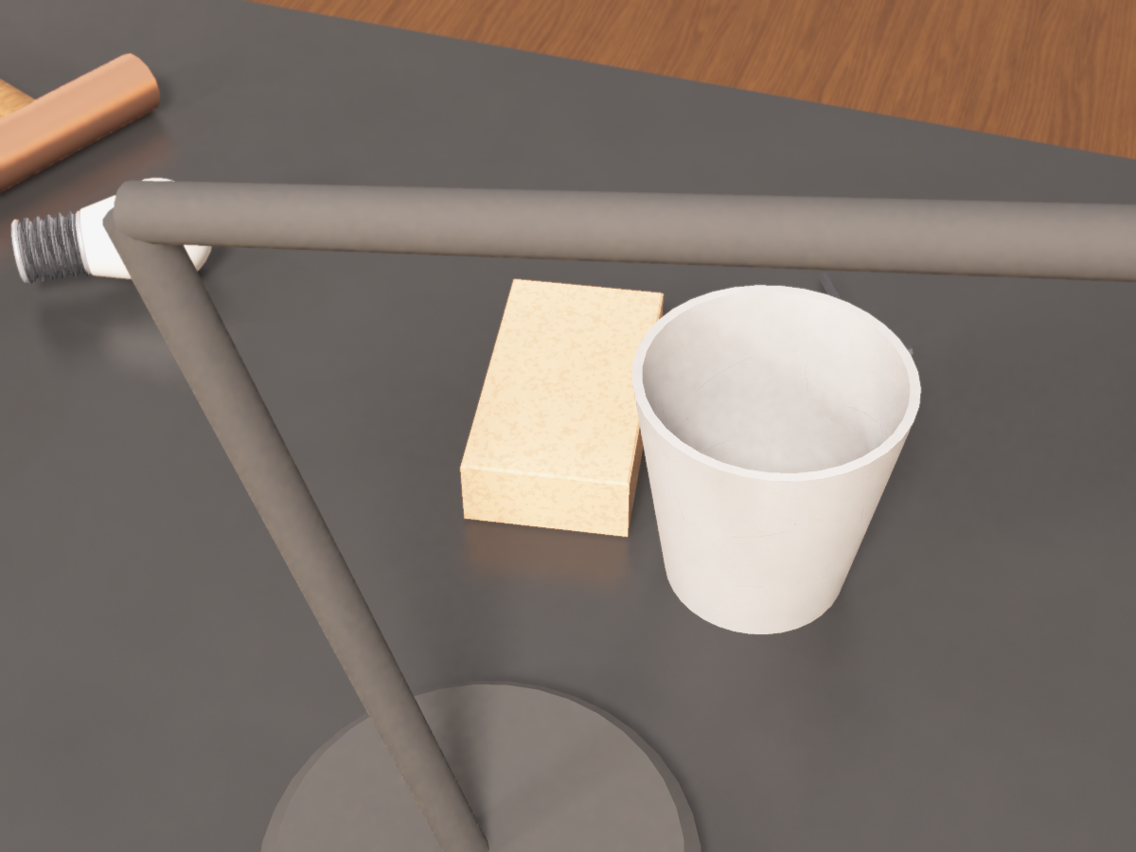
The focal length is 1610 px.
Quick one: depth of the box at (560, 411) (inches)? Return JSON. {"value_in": 21.6}
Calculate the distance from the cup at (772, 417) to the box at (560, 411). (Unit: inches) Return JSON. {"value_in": 2.9}
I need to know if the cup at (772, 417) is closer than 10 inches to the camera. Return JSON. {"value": false}
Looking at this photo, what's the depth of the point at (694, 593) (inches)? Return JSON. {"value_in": 20.1}
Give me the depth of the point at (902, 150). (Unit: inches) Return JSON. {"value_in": 27.7}
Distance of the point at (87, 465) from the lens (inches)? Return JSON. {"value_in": 22.4}
